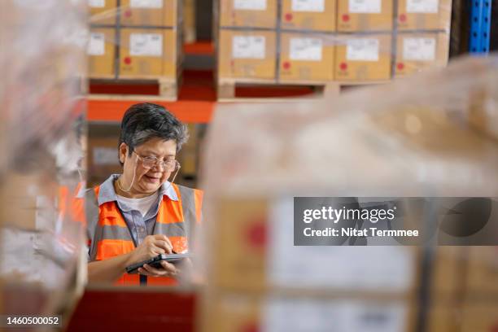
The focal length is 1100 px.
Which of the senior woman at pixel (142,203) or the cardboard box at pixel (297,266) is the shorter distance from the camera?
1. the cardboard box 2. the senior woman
1.
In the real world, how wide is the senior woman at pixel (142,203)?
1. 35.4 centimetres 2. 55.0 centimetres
1.
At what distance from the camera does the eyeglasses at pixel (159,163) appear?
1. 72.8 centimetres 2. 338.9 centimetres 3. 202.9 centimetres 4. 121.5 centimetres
2.
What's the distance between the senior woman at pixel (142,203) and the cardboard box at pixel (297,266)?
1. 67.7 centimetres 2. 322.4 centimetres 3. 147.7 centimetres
3.
